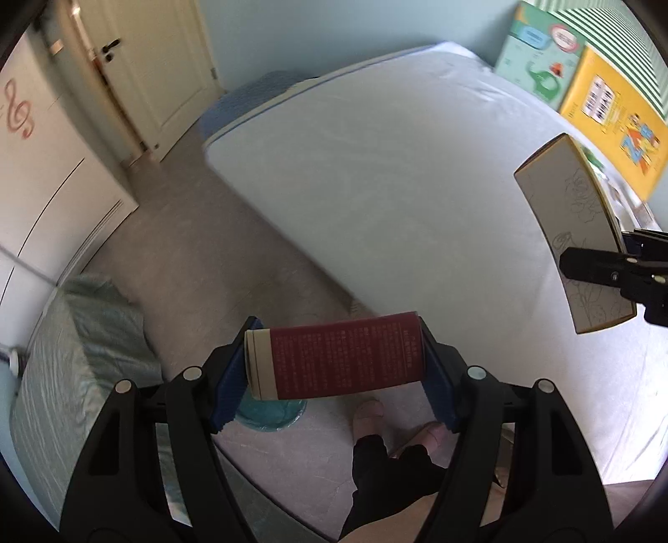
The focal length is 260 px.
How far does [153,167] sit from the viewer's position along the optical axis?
4.417 feet

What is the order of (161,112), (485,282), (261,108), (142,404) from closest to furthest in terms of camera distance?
1. (142,404)
2. (485,282)
3. (261,108)
4. (161,112)

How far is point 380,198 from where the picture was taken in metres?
0.241

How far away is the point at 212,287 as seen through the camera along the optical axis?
0.989 meters

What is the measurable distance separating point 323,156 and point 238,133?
0.127 meters

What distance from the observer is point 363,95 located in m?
0.322

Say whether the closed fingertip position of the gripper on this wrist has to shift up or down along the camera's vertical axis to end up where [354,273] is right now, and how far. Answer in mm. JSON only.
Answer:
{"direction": "up", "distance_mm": 27}

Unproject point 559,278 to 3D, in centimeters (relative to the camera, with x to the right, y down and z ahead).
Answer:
(24.1, 1.5, 20.3)

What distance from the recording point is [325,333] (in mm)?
98

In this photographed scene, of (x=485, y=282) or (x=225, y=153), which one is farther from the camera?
(x=225, y=153)

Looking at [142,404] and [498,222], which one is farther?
[498,222]

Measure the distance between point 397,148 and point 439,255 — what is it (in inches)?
5.44

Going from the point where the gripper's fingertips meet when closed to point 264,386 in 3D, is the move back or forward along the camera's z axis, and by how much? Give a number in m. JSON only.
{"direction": "back", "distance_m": 0.039}

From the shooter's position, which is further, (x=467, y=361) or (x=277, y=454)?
(x=277, y=454)

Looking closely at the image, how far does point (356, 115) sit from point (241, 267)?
0.864 m

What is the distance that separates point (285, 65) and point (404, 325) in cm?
135.5

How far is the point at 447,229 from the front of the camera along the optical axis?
0.227 metres

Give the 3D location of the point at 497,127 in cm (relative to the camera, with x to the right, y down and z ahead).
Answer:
(24.8, -21.1, 30.1)

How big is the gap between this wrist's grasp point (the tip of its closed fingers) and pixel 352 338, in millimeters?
35

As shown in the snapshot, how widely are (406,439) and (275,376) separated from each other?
3.018ft

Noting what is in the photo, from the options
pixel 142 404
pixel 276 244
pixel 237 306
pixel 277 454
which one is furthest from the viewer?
pixel 276 244

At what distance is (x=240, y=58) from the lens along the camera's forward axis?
1.124m

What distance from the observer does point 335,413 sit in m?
0.793

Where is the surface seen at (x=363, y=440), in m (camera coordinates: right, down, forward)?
(0.082, 0.552, 0.672)

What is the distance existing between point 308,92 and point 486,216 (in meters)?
0.302

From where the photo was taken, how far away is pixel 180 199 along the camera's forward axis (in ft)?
3.933

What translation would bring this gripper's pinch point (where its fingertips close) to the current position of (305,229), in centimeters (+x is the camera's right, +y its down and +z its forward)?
(-2.7, -6.6, 9.9)
